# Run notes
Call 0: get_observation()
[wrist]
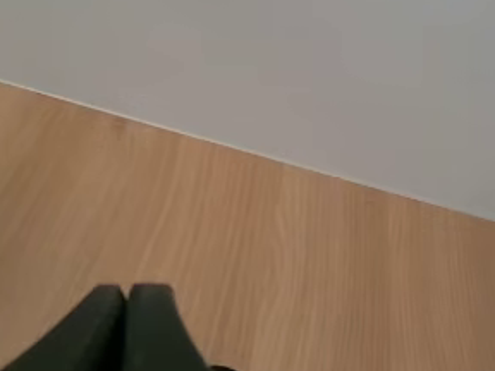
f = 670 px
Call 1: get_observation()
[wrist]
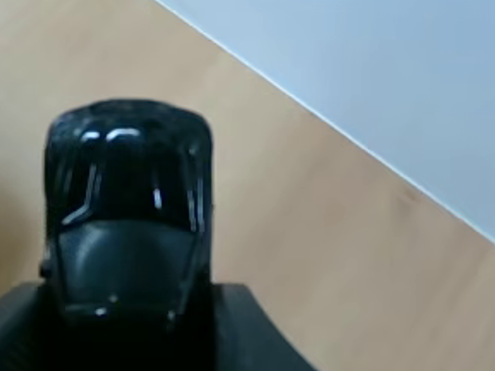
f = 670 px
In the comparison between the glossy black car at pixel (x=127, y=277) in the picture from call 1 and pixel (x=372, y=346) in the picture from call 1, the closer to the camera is the glossy black car at pixel (x=127, y=277) in the picture from call 1.
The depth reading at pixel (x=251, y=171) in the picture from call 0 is 50.8 centimetres.
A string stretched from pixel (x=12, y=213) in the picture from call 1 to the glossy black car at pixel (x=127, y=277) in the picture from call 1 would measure 27.9 centimetres.
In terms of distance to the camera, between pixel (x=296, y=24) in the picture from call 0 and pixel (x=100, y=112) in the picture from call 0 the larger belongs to pixel (x=100, y=112) in the picture from call 0.
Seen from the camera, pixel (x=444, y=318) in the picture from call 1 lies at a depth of 34.6 centimetres.
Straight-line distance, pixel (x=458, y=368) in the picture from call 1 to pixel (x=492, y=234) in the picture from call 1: 6.9 centimetres.
